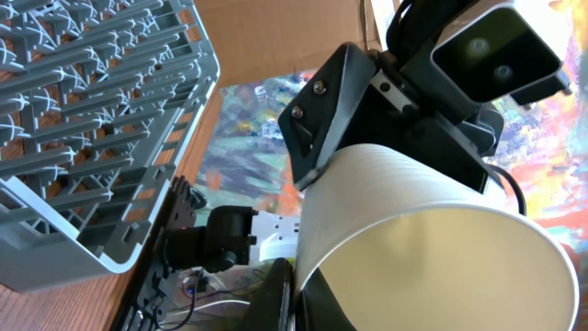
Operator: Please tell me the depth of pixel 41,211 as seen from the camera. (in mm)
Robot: 218 millimetres
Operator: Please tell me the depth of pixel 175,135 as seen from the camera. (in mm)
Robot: 474 millimetres
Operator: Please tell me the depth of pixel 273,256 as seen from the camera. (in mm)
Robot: 435 millimetres
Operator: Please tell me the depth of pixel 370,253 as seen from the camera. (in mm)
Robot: 138 millimetres
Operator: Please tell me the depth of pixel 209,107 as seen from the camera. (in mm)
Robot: 777 millimetres
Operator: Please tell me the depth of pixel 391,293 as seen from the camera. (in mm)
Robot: 132 millimetres
